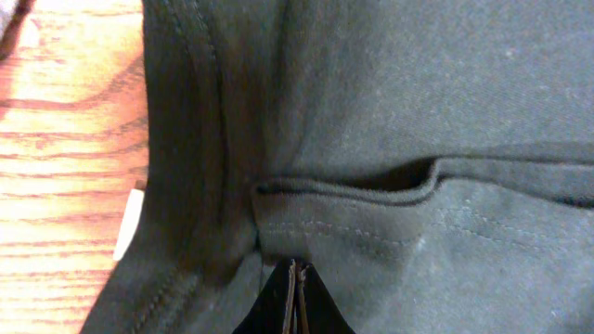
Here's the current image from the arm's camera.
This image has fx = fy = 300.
The straight-line distance between the gripper tips and the dark garment seen at [372, 124] is 5.4 cm.
